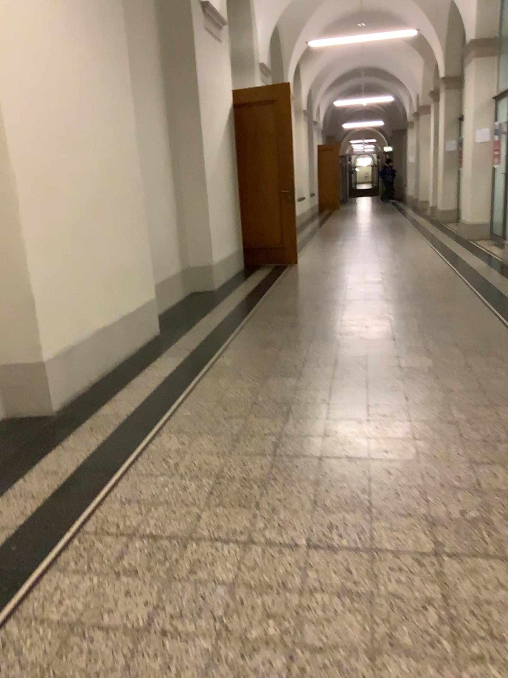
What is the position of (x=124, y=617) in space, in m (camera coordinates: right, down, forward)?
(-0.36, 0.79, 1.56)

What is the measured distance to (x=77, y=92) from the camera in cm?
326

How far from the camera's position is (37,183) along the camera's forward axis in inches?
113

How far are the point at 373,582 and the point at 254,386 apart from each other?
5.78ft

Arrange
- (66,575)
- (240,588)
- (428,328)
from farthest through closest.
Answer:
1. (428,328)
2. (66,575)
3. (240,588)

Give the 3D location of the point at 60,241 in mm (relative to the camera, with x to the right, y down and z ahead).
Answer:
(-1060, -499, 3098)

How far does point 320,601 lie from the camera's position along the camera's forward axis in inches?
62.2

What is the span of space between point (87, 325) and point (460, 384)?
221 centimetres

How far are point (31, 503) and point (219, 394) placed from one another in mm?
1285

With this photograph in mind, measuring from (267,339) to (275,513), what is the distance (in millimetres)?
2290

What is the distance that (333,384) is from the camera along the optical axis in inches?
129

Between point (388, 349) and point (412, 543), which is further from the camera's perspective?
point (388, 349)

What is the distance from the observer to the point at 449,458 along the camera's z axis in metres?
2.33

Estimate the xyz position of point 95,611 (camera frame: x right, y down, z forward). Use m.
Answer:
(-0.45, 0.79, 1.59)

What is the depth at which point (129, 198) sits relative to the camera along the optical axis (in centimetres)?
405

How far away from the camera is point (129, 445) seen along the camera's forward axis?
8.65 feet

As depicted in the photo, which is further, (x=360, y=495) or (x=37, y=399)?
(x=37, y=399)

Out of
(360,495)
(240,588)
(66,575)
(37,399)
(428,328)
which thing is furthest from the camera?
(428,328)

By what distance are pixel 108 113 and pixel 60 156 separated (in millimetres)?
787

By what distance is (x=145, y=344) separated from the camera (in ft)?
14.1

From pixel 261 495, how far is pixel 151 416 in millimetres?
1042

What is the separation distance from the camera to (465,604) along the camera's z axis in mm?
1533
